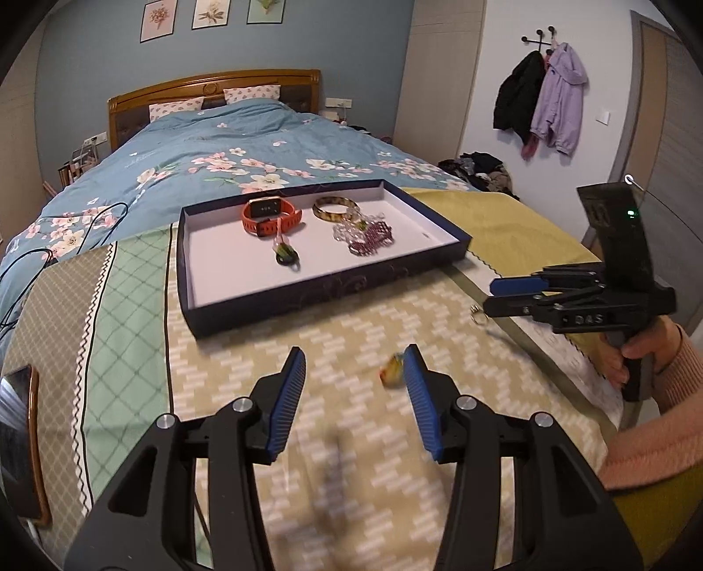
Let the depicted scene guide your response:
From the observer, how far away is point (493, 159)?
1.53 m

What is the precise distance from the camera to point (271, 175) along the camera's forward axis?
620 mm

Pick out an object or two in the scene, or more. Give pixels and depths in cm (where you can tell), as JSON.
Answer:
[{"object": "dark blue tray", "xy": [334, 288], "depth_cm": 22.1}, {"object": "blue floral duvet", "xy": [246, 163]}, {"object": "orange watch", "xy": [269, 211], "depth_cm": 32.5}, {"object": "green-stone ring", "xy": [287, 256]}, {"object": "silver ring", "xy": [478, 313]}, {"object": "small green-yellow ring", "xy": [392, 374]}]

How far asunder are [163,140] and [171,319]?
1492 mm

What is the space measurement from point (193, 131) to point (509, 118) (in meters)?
1.84

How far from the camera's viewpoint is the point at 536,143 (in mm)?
1253

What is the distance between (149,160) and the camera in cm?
69.3

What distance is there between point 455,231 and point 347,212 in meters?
0.14

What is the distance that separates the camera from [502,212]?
1.524 ft

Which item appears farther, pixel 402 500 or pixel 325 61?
pixel 325 61

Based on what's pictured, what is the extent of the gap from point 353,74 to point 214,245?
8.230ft

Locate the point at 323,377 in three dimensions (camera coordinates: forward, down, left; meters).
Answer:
(0.173, 0.063, 0.020)

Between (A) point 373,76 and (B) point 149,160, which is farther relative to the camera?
(A) point 373,76

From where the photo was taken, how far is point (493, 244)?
353 mm

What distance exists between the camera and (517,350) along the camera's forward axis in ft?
0.68

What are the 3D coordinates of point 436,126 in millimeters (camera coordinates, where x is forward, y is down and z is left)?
(1979, -1360, -716)

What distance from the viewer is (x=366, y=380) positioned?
0.18 m

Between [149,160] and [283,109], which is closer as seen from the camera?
[149,160]
